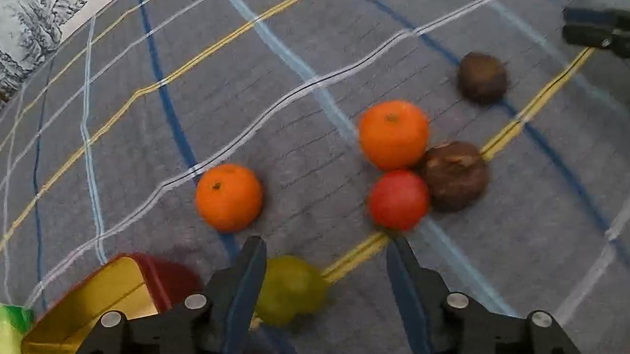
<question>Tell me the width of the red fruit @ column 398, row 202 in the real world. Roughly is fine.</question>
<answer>Roughly 29 millimetres.</answer>
